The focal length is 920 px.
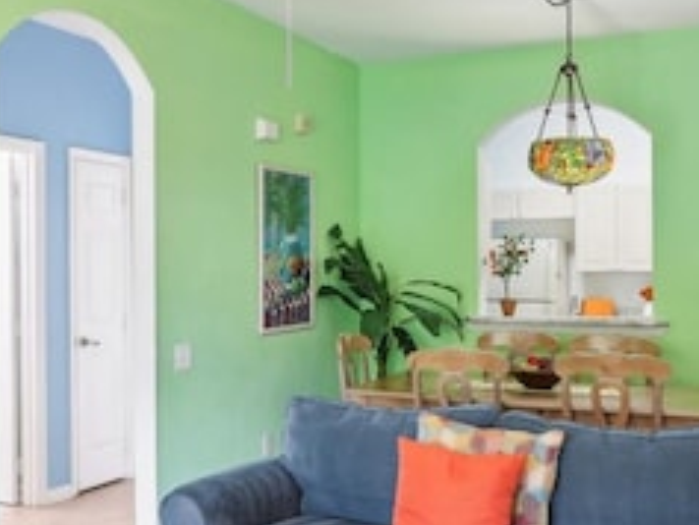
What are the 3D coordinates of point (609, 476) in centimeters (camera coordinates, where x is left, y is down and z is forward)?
(-75, 63, 275)

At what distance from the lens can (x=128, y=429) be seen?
232 inches

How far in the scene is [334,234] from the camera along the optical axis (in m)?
5.81

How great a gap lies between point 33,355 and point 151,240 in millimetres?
1449

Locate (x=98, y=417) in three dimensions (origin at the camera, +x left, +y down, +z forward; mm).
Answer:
(1567, 963, 5618)

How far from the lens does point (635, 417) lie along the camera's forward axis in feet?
13.7

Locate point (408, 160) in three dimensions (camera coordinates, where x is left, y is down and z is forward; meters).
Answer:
(-0.36, -0.66, 6.07)

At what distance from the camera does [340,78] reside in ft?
19.5

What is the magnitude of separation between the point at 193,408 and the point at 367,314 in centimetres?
164

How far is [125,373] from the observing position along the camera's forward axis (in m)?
5.85

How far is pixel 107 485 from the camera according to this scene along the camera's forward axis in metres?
5.66

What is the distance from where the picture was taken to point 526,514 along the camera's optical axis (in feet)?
8.90

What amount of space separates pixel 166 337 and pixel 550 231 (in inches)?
195

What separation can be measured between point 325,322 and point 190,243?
4.97ft

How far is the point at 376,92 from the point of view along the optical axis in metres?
6.16

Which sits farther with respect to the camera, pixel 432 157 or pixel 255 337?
pixel 432 157

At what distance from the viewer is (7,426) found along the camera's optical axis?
16.7 feet

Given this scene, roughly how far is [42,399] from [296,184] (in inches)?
75.0

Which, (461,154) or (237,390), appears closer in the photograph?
(237,390)

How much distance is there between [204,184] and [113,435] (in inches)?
81.5
